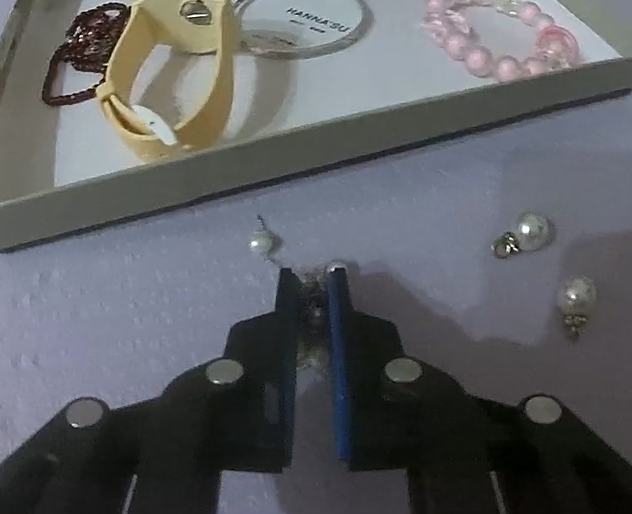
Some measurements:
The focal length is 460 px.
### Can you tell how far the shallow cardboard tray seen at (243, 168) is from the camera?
about 0.138 meters

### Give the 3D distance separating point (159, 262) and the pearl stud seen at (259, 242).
about 0.033 meters

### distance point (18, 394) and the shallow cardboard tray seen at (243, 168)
about 0.103 meters

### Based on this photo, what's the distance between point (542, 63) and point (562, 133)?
about 0.035 meters

